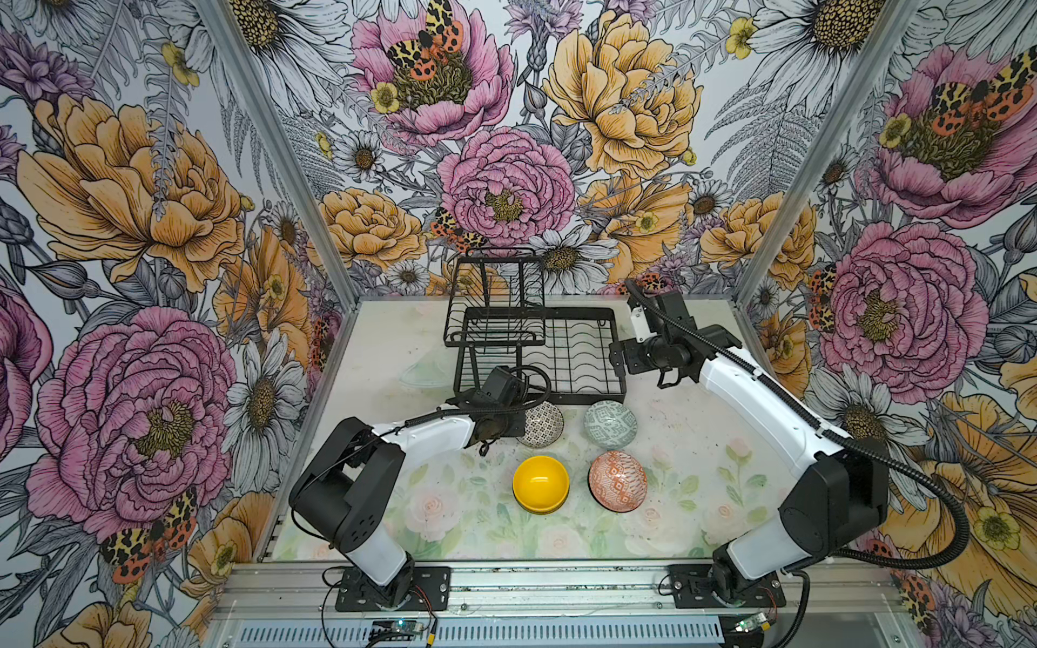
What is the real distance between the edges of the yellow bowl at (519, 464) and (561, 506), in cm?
11.5
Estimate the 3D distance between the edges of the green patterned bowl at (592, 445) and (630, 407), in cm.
12.2
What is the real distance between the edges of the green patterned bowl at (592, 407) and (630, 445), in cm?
11.7
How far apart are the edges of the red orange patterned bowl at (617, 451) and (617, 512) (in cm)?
11.9
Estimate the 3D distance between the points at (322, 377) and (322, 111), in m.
0.65
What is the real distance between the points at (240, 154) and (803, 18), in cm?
109.6
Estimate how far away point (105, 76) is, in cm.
54.7
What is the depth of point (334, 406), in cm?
101.5
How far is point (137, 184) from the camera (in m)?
0.59
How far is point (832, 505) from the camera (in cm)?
42.9
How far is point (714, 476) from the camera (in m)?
0.90
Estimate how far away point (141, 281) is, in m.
0.60
